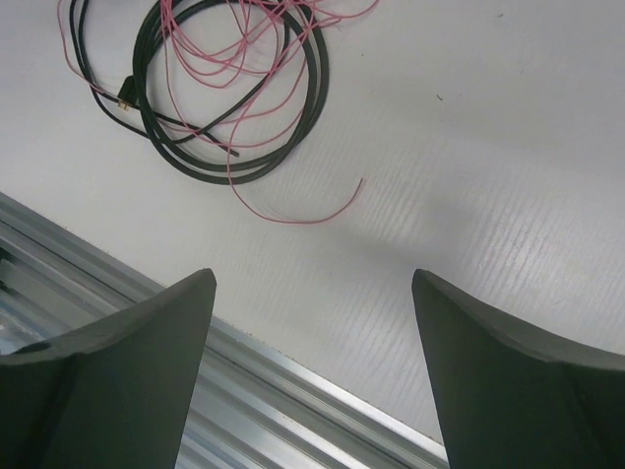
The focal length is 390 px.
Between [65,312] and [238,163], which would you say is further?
[65,312]

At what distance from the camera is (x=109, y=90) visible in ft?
1.05

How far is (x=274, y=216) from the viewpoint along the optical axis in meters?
0.28

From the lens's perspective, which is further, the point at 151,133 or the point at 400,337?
the point at 151,133

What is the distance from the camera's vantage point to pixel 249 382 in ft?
0.95

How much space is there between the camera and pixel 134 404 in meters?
0.09

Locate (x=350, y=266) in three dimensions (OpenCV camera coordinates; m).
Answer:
(0.026, 0.022, 0.261)

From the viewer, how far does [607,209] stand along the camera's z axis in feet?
0.70

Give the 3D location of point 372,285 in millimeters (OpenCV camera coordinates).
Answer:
(40, 34, 257)

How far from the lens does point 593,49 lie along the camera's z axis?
0.706 feet

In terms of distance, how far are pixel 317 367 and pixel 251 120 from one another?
7.21 inches

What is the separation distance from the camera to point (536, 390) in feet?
0.22

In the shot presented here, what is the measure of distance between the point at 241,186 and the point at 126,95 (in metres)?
0.12

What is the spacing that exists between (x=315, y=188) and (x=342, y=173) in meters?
0.02

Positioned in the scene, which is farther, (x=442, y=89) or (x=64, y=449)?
(x=442, y=89)

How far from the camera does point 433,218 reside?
24.4cm

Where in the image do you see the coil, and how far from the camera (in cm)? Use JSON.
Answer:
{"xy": [235, 86], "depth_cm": 28.2}

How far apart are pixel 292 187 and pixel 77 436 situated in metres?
0.22
